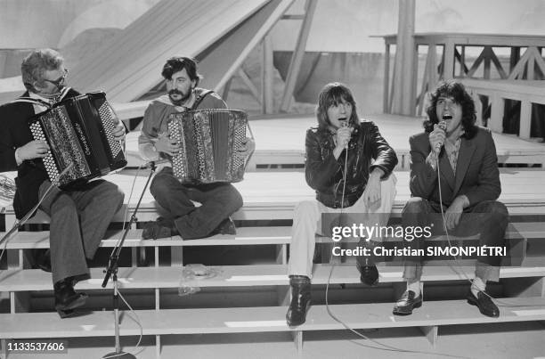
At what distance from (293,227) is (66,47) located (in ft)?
47.9

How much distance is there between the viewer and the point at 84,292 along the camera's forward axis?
618 cm

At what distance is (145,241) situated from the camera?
233 inches

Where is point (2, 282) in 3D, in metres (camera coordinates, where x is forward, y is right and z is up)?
(5.60, -1.13, -0.43)

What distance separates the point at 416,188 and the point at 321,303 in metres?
0.93

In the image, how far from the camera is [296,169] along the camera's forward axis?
8648 millimetres

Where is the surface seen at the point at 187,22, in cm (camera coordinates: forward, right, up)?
(1276, -81, 149)

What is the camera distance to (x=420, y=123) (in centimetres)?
1184

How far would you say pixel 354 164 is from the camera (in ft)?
18.5

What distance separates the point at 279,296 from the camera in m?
6.15

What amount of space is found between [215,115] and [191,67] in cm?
28

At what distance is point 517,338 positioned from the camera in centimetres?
564

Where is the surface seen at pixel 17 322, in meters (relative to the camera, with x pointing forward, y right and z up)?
(5.44, -1.03, -0.58)

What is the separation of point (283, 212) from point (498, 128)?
4837 mm

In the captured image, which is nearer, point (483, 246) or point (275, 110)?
point (483, 246)

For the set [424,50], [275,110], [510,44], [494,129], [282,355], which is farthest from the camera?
[424,50]

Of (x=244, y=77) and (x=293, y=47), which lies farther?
(x=293, y=47)

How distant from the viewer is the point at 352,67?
66.9 ft

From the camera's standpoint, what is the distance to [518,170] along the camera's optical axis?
8.45m

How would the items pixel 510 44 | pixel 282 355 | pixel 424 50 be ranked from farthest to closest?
pixel 424 50 > pixel 510 44 > pixel 282 355

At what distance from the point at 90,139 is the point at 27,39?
1382 centimetres

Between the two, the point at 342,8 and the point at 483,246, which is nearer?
the point at 483,246

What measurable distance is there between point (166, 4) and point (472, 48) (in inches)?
427
